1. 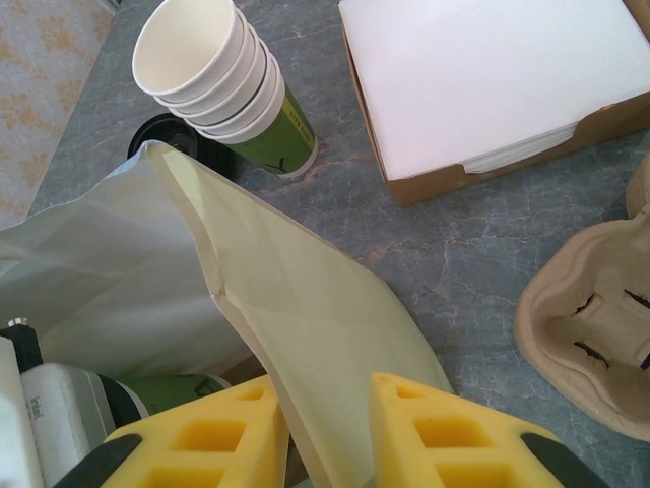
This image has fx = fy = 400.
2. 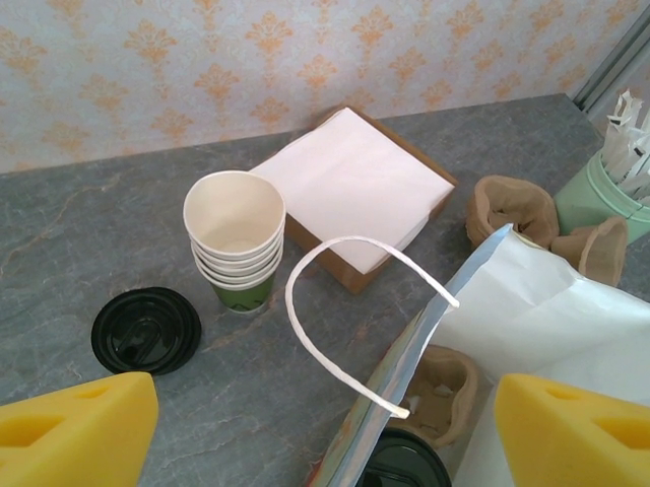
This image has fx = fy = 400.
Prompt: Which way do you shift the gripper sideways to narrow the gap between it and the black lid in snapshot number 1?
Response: left

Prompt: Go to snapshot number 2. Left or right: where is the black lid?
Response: left

